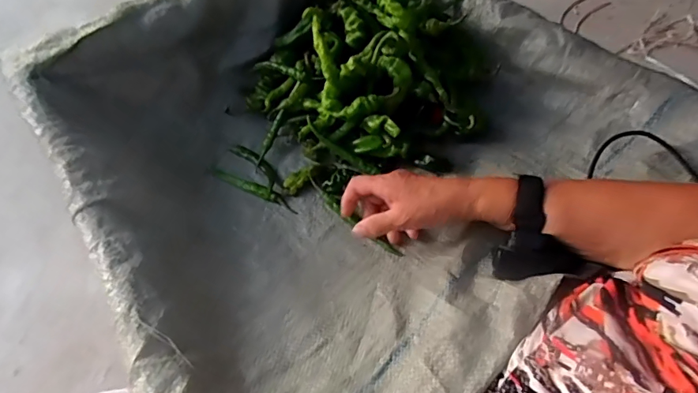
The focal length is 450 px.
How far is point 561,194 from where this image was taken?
0.41 metres

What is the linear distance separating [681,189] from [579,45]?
250 millimetres

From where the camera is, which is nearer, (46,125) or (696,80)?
(46,125)

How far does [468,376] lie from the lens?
1.255 ft

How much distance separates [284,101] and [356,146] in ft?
0.35

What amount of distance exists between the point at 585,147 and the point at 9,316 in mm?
1183

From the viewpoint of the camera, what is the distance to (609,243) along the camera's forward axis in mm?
405

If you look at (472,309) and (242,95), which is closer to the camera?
(472,309)

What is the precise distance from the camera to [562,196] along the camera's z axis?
16.28 inches

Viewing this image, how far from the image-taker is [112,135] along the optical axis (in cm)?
52.5

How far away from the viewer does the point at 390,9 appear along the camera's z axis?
53.6 centimetres

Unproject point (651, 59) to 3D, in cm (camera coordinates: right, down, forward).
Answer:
(88.8, -40.2, 131.6)

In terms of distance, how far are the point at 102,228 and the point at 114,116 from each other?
0.532 feet

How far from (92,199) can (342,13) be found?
0.38m

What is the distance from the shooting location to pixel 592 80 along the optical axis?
0.56 metres

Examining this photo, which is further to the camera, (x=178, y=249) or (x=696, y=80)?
(x=696, y=80)

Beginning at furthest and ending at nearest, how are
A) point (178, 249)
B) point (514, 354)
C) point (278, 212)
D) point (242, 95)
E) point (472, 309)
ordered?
point (242, 95) → point (278, 212) → point (178, 249) → point (472, 309) → point (514, 354)

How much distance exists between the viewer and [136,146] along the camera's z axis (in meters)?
0.54

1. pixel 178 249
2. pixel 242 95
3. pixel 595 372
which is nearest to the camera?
pixel 595 372

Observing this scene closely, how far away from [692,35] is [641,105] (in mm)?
1195

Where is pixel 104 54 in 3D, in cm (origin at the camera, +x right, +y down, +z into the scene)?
(-30.1, -17.5, 55.3)

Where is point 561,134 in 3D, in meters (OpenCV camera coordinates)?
(0.263, -0.077, 0.556)

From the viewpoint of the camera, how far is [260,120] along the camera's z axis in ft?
2.04
